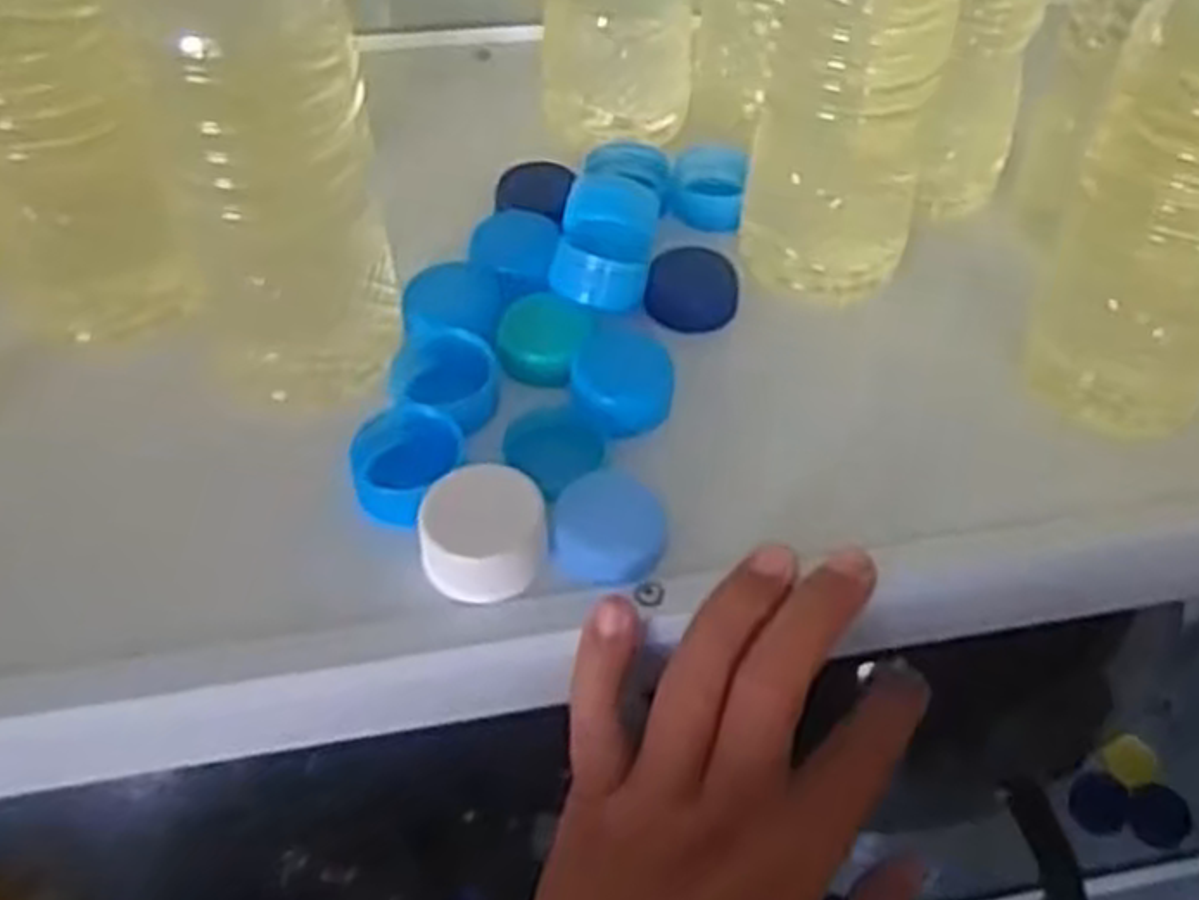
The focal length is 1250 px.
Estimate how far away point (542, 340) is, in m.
0.39
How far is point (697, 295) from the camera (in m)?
0.41
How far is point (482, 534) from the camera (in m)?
0.32
